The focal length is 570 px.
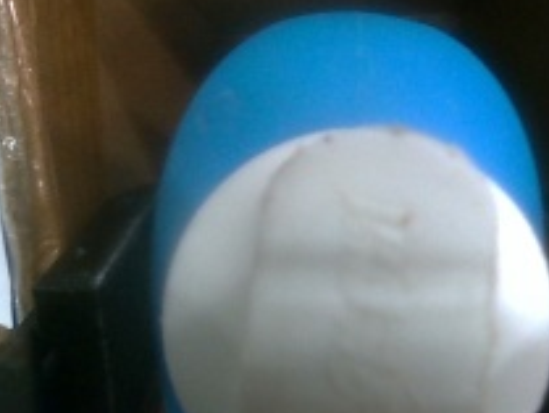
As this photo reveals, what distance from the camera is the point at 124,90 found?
0.113 metres

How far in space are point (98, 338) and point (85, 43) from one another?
0.174 feet

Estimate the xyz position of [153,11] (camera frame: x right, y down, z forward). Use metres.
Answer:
(-0.027, -0.044, 0.129)

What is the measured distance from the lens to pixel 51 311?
0.217ft

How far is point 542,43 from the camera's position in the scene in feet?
0.417

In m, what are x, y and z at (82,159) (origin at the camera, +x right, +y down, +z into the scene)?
(-0.028, -0.007, 0.084)

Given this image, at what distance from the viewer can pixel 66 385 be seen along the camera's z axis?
6.9cm

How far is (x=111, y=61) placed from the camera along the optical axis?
0.107 m

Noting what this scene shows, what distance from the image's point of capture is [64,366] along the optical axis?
0.068 m

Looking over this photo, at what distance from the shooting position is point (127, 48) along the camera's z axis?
114 mm

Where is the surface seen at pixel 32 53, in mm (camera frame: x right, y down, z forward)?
(-34, -21, 79)

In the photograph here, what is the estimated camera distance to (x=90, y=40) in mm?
98

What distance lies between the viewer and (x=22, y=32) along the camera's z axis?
3.05 inches
